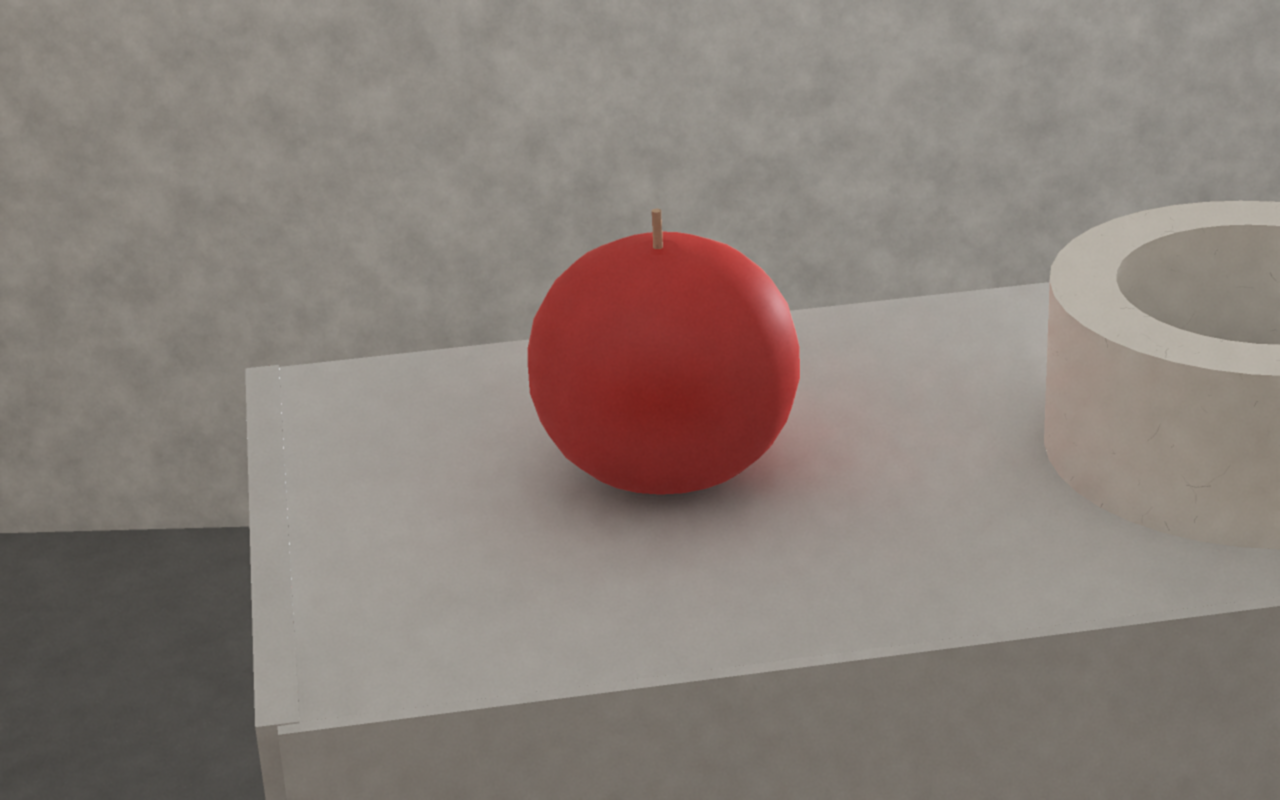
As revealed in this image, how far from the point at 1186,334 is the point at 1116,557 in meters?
0.06

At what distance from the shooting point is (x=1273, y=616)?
56.9 cm

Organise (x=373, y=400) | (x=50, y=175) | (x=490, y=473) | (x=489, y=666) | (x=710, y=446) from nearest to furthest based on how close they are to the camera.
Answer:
(x=489, y=666), (x=710, y=446), (x=490, y=473), (x=373, y=400), (x=50, y=175)

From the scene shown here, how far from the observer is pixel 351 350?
323.0 cm

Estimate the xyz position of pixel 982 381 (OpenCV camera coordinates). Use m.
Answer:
(0.098, -0.005, 0.681)

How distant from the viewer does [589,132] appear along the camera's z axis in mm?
3078

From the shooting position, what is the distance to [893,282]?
3163mm

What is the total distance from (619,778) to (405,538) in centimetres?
9.5

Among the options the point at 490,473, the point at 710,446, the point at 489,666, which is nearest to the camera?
the point at 489,666

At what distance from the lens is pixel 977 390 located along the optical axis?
2.217 ft

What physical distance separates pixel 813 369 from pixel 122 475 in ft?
9.02

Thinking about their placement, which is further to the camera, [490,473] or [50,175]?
[50,175]

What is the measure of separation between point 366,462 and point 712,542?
0.11m

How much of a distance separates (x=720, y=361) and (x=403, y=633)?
0.10 metres

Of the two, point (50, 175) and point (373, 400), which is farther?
point (50, 175)

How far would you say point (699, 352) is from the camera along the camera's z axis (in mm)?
591

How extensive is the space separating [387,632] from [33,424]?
2.83m

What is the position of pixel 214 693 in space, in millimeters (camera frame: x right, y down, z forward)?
(-534, 368, 2984)

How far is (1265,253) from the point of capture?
654 mm

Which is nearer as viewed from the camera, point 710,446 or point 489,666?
point 489,666

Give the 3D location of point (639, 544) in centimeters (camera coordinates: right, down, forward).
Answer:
(0.0, 3.7, 60.7)

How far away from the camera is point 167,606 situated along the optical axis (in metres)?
3.18

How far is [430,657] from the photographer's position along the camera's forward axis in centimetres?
56.5
